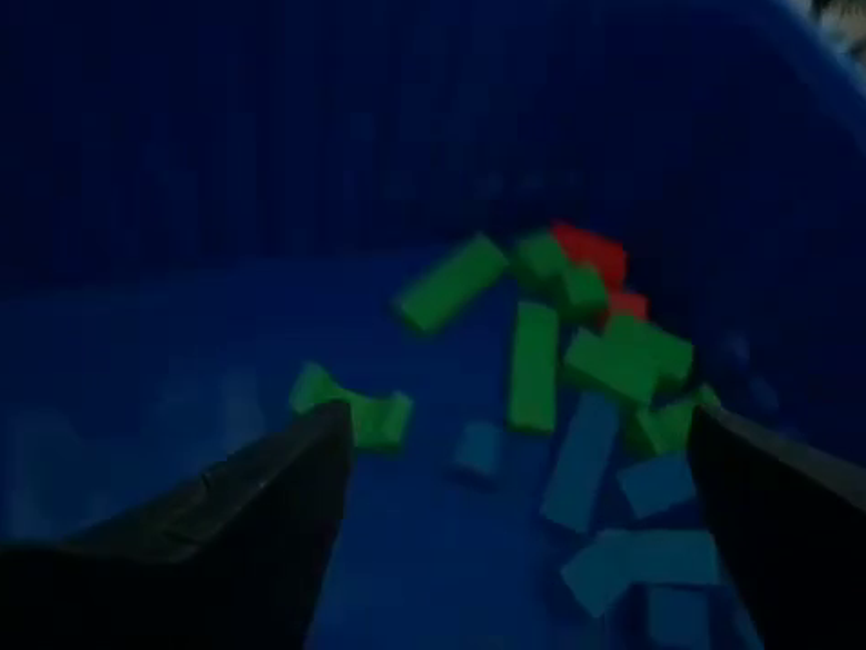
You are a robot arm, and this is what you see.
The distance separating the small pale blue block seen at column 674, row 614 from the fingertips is 257 mm.
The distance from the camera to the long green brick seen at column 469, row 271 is 400 mm.
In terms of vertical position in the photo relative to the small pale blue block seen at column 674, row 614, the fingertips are further up.
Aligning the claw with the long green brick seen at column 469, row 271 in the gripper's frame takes 6 mm left and 51 mm down.
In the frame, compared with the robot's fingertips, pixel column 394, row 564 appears lower.
